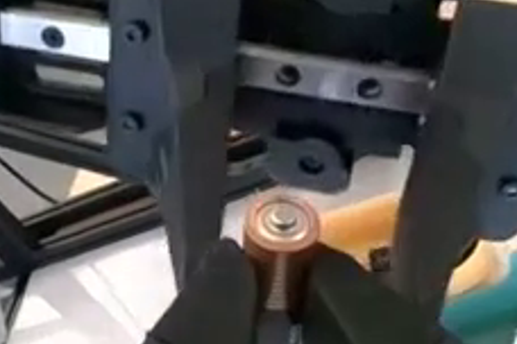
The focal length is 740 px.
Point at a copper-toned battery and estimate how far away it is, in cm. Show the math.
Pixel: (282, 220)
Endpoints: (266, 290), (290, 196)
Size in pixels = √((290 - 266)² + (290 - 196)²) = 97 px
True size ≈ 1.4 cm
Depth = focal length × true size / size in pixels = 740 × 1.4 / 97 = 10.7 cm
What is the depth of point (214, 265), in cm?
9.2
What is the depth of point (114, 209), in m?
0.754
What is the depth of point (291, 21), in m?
0.182
